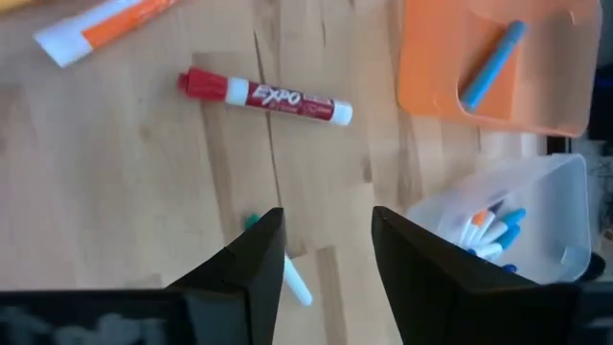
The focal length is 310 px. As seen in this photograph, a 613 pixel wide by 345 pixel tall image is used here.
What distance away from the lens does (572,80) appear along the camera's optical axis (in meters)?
0.306

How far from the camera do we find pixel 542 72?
0.336 meters

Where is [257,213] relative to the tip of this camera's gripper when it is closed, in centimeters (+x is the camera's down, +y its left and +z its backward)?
(1.1, 4.5, -11.6)

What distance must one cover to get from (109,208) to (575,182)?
40.3cm

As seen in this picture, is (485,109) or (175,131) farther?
(485,109)

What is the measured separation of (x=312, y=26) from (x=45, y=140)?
18.4 centimetres

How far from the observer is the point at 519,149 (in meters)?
0.359

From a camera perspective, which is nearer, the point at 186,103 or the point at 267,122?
the point at 186,103

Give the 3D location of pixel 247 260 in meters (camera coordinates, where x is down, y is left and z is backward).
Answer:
(0.020, 0.013, -0.070)

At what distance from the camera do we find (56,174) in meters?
0.170

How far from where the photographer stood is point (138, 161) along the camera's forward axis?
18.8 cm

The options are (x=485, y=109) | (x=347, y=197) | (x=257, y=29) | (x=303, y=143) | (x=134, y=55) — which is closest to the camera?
(x=134, y=55)

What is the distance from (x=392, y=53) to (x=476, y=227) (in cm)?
19.5

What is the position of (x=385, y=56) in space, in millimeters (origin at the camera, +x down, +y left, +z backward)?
(-98, -68, -264)

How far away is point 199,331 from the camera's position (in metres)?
0.042

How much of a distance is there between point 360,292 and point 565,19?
1.082 feet

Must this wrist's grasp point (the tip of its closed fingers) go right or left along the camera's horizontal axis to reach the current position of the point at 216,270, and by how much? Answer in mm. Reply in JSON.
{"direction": "left", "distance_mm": 29}

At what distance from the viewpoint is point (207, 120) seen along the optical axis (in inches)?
8.03

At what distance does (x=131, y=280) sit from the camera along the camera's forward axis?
19.2cm

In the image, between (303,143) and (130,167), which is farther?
(303,143)

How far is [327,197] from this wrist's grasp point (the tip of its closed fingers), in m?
0.141

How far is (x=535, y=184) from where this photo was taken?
0.372 meters

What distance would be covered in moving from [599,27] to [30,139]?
1.480 feet

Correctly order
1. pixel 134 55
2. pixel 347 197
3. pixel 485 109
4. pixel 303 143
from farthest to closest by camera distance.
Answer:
pixel 485 109 > pixel 347 197 > pixel 303 143 > pixel 134 55

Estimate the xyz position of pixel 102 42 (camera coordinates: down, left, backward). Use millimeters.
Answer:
(-69, 108, -165)

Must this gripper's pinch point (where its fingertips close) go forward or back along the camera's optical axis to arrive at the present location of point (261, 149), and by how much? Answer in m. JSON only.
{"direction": "forward", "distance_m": 0.113}

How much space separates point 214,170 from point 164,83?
61 millimetres
